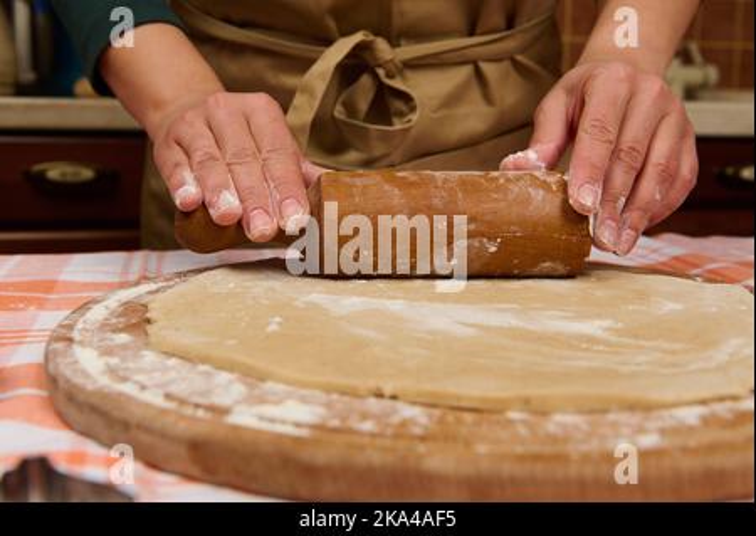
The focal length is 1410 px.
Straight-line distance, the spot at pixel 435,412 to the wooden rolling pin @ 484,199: 25.2 cm.
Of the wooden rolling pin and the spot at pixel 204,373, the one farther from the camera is the wooden rolling pin.
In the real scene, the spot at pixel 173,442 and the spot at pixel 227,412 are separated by 3.0 cm, point to point.
